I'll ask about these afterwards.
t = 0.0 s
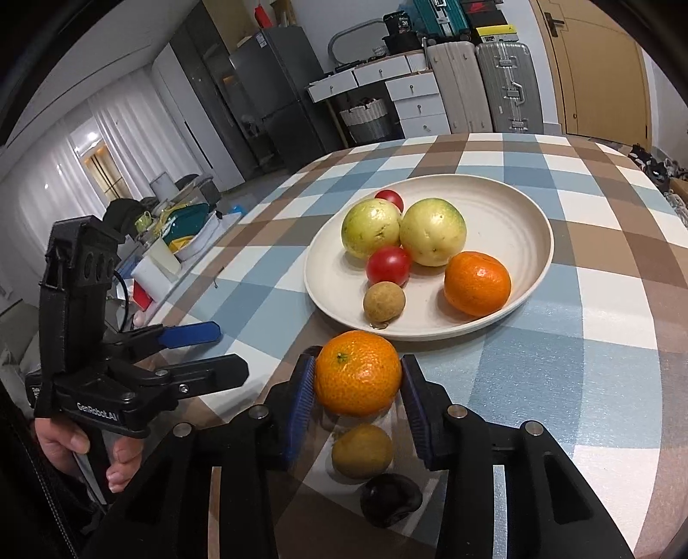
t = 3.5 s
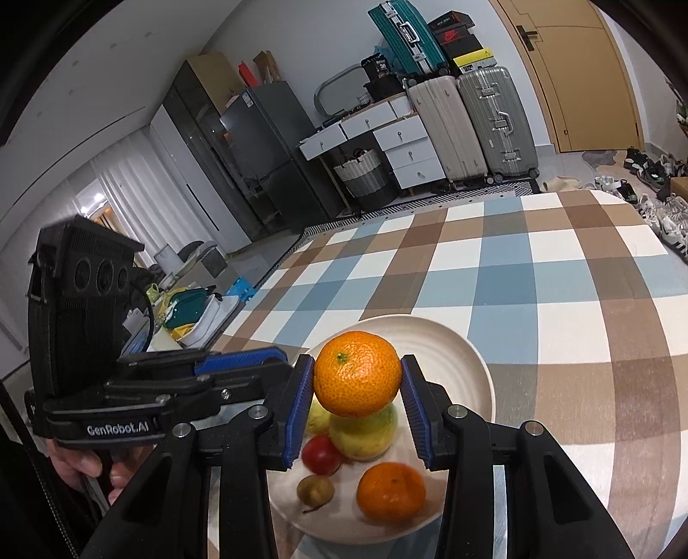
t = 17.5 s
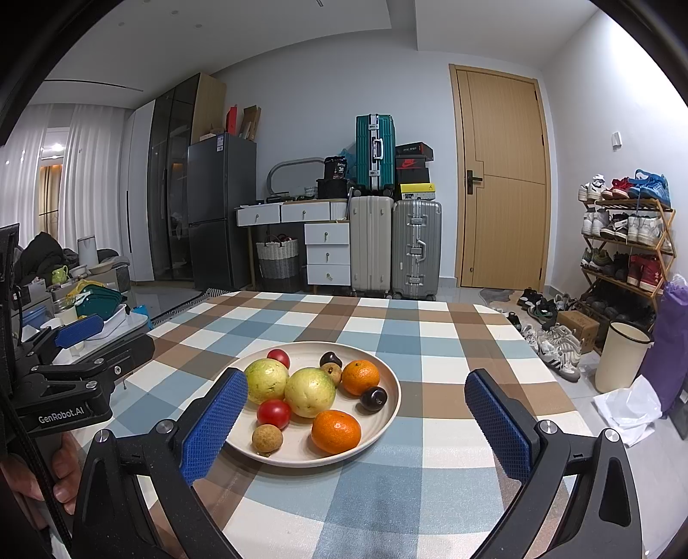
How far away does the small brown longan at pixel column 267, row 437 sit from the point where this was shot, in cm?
It's about 18.4 cm away.
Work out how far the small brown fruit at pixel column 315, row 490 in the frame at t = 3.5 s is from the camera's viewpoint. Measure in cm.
It's about 14.5 cm away.
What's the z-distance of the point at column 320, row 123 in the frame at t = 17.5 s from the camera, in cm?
Approximately 201.9 cm.
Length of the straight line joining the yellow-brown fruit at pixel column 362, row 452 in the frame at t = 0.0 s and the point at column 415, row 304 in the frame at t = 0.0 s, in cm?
Estimated: 10.4 cm.
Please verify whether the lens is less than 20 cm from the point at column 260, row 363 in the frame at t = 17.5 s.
no
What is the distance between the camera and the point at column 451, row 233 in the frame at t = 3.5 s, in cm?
About 36.0 cm.
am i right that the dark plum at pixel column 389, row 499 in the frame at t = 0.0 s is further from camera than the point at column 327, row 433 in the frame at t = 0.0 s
no
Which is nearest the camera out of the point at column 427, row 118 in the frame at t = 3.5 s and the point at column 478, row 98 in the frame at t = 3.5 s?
The point at column 478, row 98 in the frame at t = 3.5 s, it seems.
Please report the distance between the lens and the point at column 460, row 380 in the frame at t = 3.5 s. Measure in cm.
18.1 cm or so.
